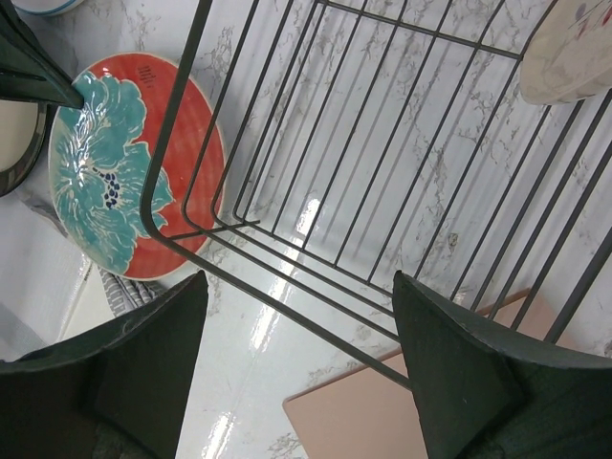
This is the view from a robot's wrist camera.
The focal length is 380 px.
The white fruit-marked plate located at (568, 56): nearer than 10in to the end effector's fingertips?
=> yes
